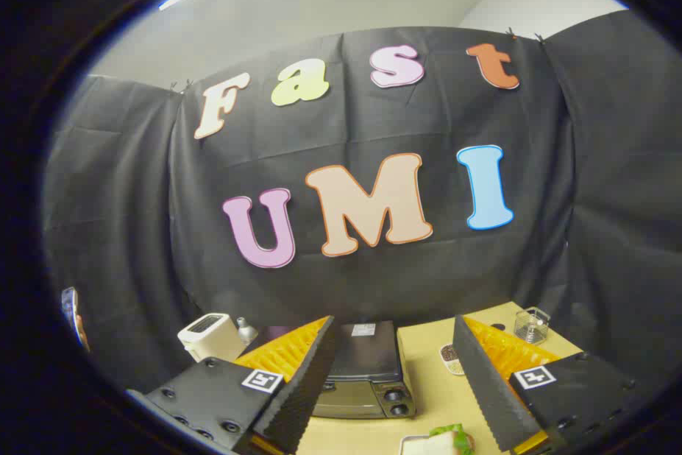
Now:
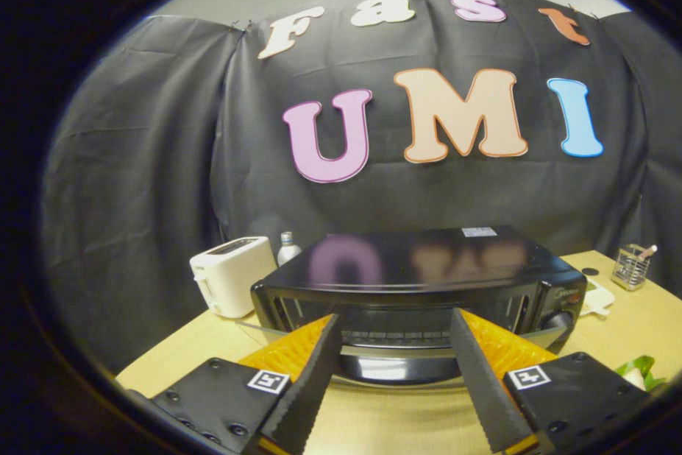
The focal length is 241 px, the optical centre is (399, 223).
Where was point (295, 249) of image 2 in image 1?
[249, 330]
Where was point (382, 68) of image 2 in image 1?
[297, 161]
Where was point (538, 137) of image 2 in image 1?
[445, 215]
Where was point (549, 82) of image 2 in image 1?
[459, 153]
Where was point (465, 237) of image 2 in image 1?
[350, 336]
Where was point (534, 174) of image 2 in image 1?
[441, 252]
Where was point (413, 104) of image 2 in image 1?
[324, 205]
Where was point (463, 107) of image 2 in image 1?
[368, 202]
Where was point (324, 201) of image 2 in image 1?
[269, 282]
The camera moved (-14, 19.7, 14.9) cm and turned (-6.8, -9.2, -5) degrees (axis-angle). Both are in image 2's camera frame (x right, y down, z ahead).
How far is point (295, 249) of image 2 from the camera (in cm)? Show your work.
Match in image 1: (249, 330)
Lens distortion: too large to triangulate
Depth by eye ≈ 50.8 cm
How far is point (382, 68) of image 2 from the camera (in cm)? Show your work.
Match in image 1: (297, 161)
Lens distortion: too large to triangulate
Depth by eye ≈ 58.6 cm
